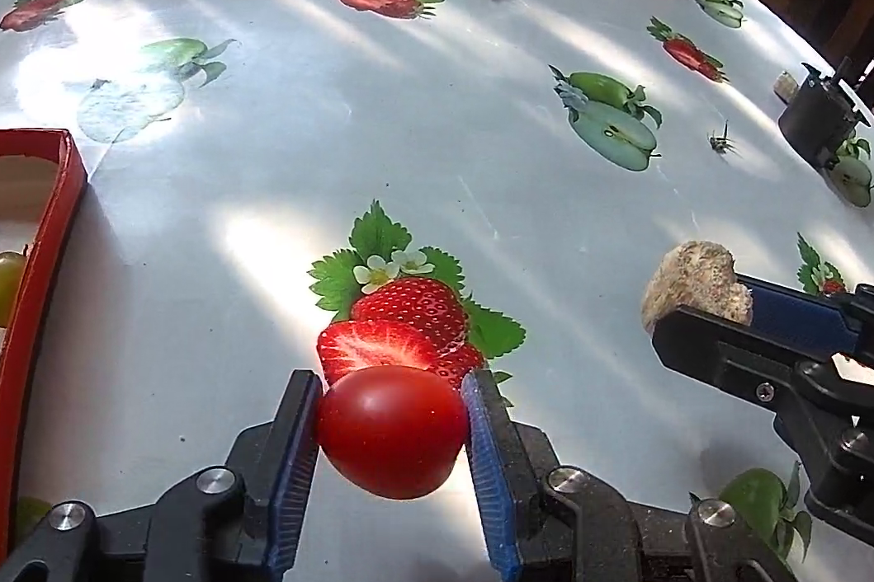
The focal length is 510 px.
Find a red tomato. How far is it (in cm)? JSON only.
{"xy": [394, 428], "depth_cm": 10.4}
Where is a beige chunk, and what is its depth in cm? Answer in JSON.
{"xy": [696, 275], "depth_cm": 13.1}
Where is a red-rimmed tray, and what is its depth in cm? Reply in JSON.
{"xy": [23, 179], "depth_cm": 18.7}
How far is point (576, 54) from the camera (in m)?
0.318
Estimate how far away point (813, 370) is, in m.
0.086
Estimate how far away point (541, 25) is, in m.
0.334
